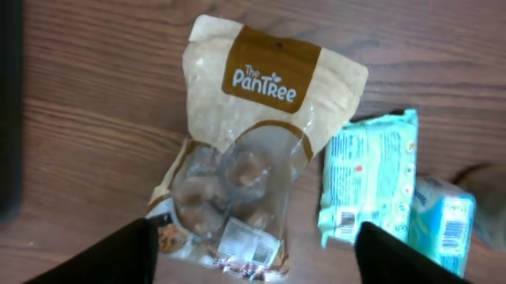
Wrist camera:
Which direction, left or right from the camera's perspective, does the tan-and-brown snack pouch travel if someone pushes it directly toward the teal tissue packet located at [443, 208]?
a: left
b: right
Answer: b
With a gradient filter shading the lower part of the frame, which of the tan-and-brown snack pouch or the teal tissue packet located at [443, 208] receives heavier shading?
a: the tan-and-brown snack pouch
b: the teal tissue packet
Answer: b
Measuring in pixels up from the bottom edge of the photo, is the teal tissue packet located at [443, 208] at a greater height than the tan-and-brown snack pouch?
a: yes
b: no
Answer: b
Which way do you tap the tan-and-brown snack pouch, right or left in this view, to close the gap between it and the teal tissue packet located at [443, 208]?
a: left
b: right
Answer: b
